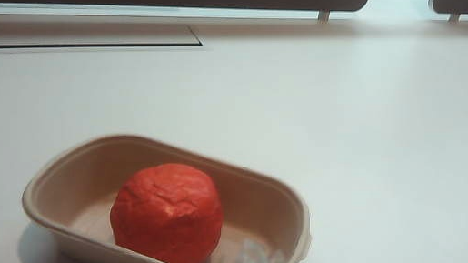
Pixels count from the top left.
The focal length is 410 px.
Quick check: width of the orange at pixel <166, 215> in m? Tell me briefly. About 0.072 m, judging by the image.
